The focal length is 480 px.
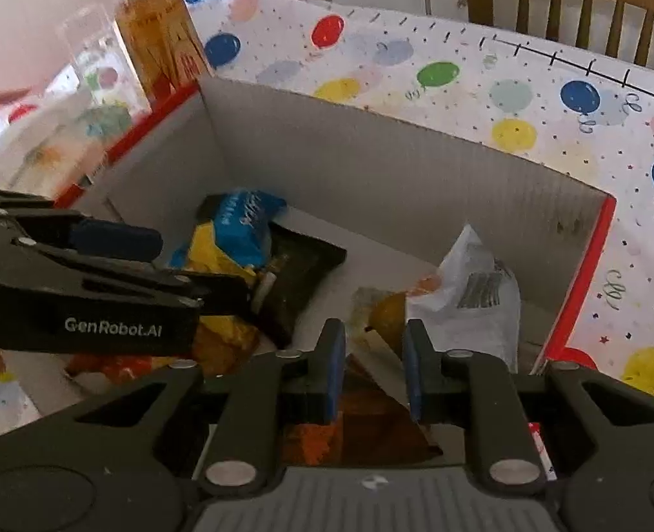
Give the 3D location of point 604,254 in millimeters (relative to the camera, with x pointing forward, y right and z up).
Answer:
(280, 181, 4)

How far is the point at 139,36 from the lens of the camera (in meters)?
0.36

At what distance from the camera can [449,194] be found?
0.803 feet

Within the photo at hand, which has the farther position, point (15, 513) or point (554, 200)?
point (554, 200)

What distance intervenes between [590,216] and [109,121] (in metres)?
0.36

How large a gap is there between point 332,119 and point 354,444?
0.17 metres

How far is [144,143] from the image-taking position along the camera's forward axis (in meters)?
0.29

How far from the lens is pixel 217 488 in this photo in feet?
0.19

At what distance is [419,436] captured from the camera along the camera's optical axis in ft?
0.70

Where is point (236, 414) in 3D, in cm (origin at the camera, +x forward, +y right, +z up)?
(7.5, -1.5, -2.4)

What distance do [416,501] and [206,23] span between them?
23.36 inches

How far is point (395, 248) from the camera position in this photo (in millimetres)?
313

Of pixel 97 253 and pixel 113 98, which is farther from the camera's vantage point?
pixel 113 98

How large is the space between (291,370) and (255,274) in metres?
0.19

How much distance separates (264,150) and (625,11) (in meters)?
0.64

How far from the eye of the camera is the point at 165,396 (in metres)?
0.08

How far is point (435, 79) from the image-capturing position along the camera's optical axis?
1.389ft

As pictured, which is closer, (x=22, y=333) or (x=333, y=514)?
(x=333, y=514)

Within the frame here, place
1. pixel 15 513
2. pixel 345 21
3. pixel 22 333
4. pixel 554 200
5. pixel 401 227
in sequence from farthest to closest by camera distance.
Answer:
pixel 345 21 → pixel 401 227 → pixel 554 200 → pixel 22 333 → pixel 15 513

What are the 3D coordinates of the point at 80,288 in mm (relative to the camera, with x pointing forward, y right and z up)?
(132, -74, -8)

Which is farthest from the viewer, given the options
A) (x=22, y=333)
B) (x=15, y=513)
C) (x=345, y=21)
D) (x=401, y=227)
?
(x=345, y=21)

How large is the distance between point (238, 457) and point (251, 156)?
29.6cm

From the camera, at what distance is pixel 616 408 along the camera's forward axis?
71 mm
